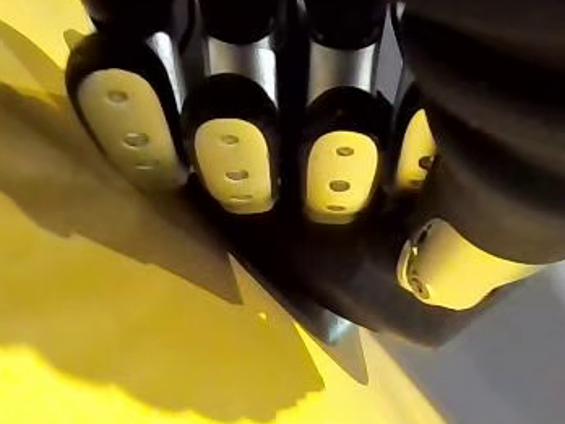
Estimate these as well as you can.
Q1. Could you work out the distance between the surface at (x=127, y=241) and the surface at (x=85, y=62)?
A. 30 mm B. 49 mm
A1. A

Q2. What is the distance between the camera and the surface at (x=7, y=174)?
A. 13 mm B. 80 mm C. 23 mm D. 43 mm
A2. B

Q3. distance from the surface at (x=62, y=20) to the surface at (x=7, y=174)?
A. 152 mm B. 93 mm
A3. B

